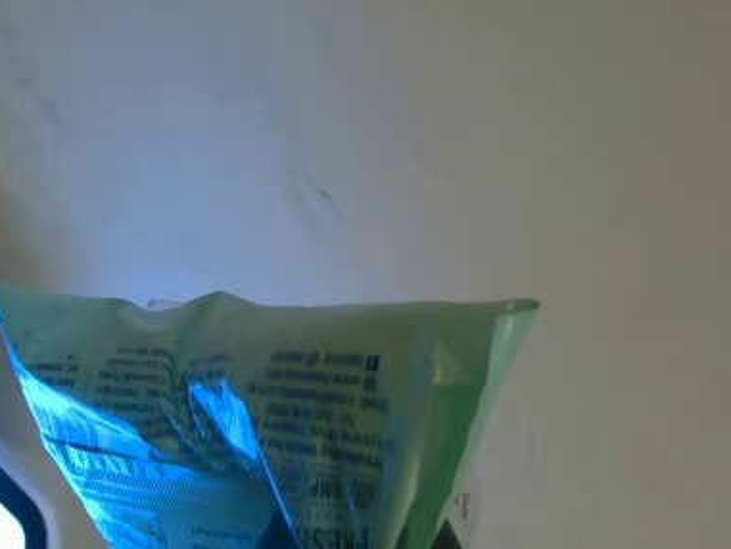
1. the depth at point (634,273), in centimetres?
20.4 cm.
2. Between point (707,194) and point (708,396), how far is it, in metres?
0.072 m.
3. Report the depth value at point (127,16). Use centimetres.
17.9 cm.
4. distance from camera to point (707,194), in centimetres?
19.6 cm.
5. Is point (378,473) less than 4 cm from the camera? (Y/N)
N.
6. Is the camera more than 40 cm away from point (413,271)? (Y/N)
N.
